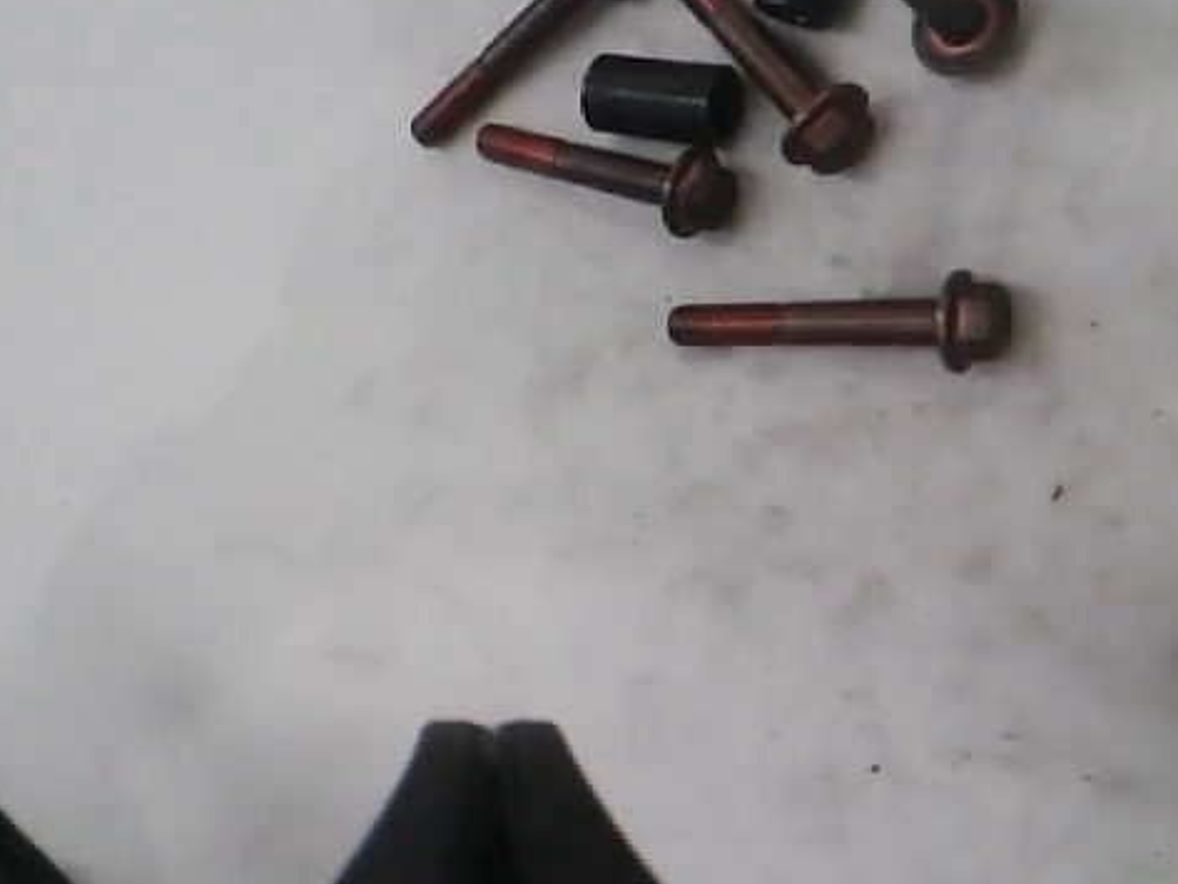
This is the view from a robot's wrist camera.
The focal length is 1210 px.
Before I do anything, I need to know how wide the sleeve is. 1.7 cm
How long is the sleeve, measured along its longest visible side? 3.8 cm
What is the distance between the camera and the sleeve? 27.3 cm
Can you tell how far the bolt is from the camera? 25.6 cm
